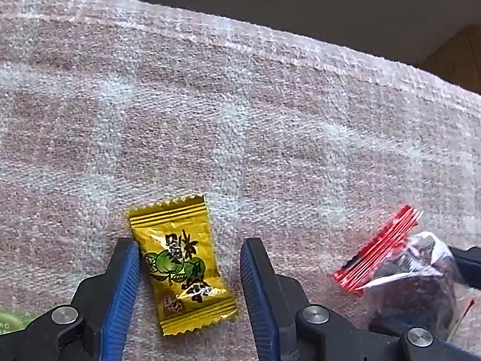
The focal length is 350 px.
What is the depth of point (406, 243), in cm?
12.4
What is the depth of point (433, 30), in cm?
62.3
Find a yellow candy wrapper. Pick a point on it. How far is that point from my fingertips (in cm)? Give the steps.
Where the fingertips would meet: at (189, 250), depth ≈ 13.1 cm
Yellow candy wrapper: at (172, 232), depth ≈ 12.2 cm
Forward = object depth - fingertip depth = 12.2 - 13.1 = -0.9 cm
Right of the fingertips ≈ -0.6 cm
Down from the fingertips ≈ -0.9 cm
Straight-line distance = √(forward² + right² + down²) = √((-0.9)² + (-0.6)² + (-0.9)²) = 1.4 cm
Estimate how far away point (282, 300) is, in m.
0.083
